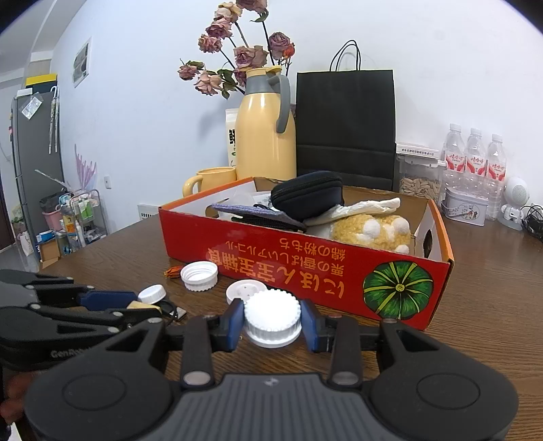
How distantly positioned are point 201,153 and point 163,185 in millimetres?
306

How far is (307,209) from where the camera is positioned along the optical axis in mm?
256

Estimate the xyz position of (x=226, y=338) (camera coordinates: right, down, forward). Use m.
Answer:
(-0.018, 0.036, 0.092)

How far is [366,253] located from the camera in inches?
7.29

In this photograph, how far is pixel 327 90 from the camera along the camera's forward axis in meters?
0.524

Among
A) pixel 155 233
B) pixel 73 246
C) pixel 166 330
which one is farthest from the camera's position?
pixel 73 246

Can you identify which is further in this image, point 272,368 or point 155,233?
point 155,233

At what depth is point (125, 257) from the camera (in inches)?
13.19

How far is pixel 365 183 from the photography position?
0.557 m

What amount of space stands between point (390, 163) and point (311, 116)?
8.94 inches

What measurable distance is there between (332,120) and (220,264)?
0.471 m

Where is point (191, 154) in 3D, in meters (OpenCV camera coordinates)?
(-0.329, -0.368, 0.943)

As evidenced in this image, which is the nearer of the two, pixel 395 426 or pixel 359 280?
pixel 395 426

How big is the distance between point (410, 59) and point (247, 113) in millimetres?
470

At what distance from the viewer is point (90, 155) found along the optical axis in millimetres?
1403

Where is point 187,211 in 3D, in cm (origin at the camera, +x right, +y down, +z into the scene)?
(-12.1, -4.7, 34.0)

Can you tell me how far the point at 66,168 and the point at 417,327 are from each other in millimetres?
2768

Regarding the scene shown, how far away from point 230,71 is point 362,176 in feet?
1.576

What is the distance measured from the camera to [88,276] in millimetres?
285

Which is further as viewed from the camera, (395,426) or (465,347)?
(465,347)

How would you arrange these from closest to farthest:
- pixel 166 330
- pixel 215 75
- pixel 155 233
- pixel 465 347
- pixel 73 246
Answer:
pixel 166 330 → pixel 465 347 → pixel 155 233 → pixel 215 75 → pixel 73 246

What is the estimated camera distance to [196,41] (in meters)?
0.722

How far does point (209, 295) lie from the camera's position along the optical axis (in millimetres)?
252
